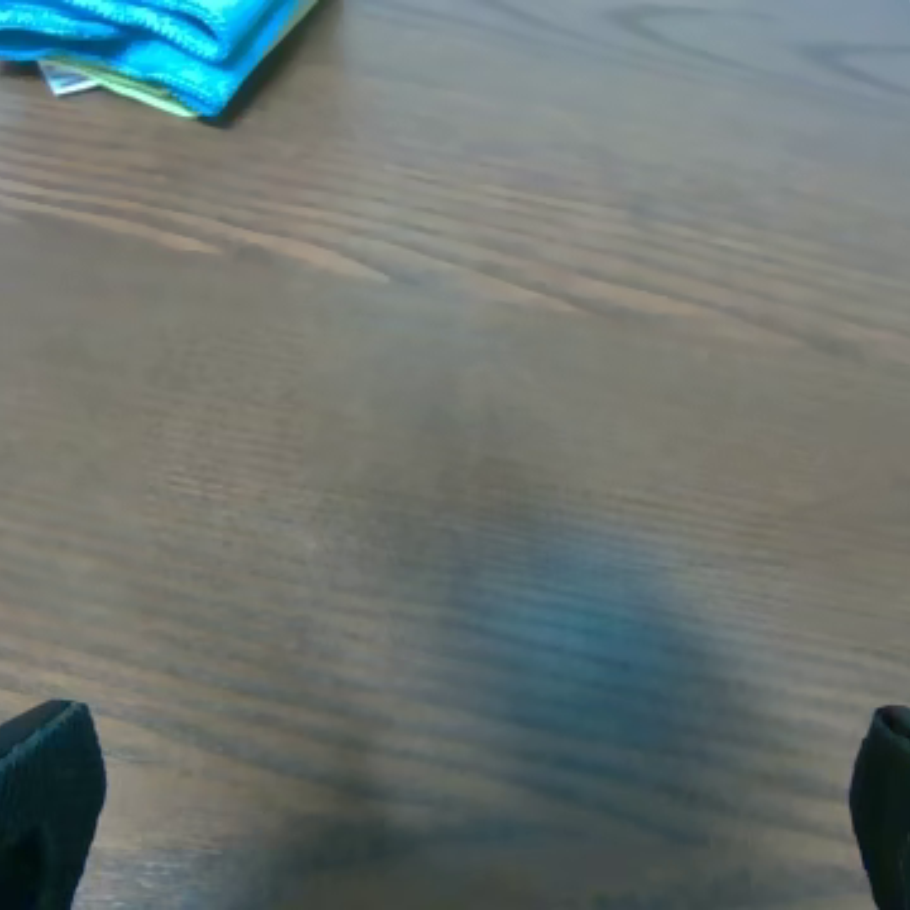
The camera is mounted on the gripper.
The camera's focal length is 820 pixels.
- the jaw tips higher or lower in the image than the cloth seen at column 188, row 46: Lower.
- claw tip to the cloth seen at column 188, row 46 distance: 32.1cm.
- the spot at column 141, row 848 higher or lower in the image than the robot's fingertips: Lower.
